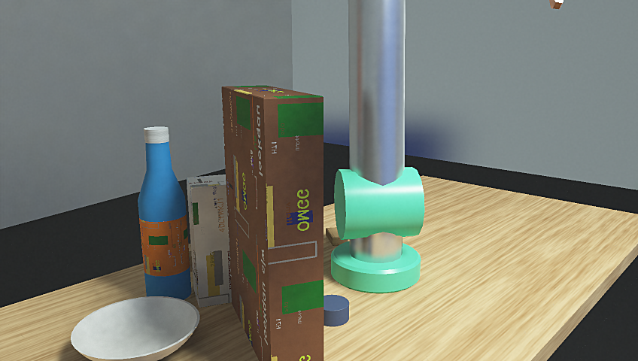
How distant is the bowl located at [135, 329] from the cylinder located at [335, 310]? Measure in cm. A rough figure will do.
24
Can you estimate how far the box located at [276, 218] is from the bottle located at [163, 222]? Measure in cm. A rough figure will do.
25
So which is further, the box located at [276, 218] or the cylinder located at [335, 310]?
cylinder
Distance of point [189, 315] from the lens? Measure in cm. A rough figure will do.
60
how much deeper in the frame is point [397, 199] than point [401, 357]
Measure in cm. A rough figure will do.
14
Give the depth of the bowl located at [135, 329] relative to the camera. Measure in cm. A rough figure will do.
60
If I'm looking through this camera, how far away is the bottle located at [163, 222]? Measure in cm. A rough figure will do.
65
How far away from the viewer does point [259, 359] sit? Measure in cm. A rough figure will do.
55
